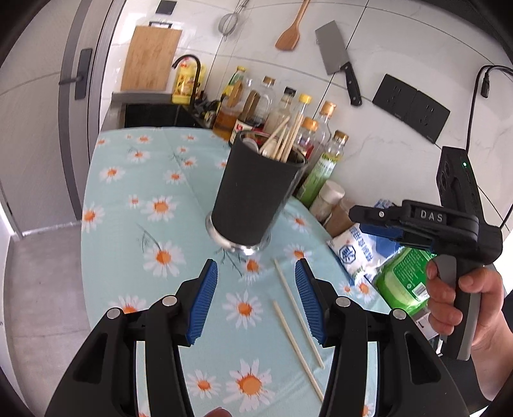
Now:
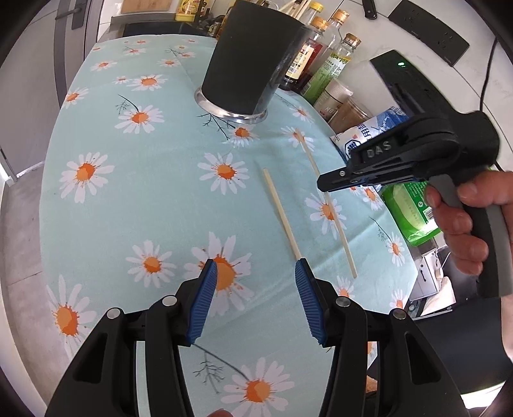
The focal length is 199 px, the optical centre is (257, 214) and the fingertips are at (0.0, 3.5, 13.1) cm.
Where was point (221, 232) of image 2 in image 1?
[248, 358]
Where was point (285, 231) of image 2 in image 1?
[293, 348]
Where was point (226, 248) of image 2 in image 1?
[253, 368]
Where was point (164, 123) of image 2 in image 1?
[186, 264]
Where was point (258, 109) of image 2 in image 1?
[263, 239]
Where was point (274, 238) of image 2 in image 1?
[286, 355]
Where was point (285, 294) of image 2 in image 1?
[296, 390]
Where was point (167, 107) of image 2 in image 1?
[185, 244]
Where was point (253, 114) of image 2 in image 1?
[260, 244]
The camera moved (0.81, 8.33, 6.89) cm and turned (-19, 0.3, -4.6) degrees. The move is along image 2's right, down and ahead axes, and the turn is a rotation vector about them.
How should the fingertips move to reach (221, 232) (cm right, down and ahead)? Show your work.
Same point in image 1: (248, 358)
Lens distortion: too large to triangulate
Estimated depth ≈ 16.9 cm
Right of the camera = (x - centre x) × depth / focal length = (221 - 257) × 16.9 / 199 = -3.1 cm
Down from the camera = (y - centre y) × depth / focal length = (232 - 214) × 16.9 / 199 = 1.5 cm
Offset = (right, down, depth) - fingertips = (-3.1, 1.5, 16.9) - (0.0, 3.5, 13.1) = (-3.1, -2.0, 3.8) cm
If I closed now, would that point be between the fingertips? no
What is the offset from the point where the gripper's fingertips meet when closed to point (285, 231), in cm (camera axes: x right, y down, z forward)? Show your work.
Same point in image 1: (293, 348)
Lens distortion: too large to triangulate
Estimated depth ≈ 19.7 cm
Right of the camera = (x - centre x) × depth / focal length = (285 - 257) × 19.7 / 199 = 2.8 cm
Down from the camera = (y - centre y) × depth / focal length = (231 - 214) × 19.7 / 199 = 1.7 cm
Offset = (right, down, depth) - fingertips = (2.8, 1.7, 19.7) - (0.0, 3.5, 13.1) = (2.8, -1.8, 6.6) cm
If I closed now, would that point be between the fingertips? no
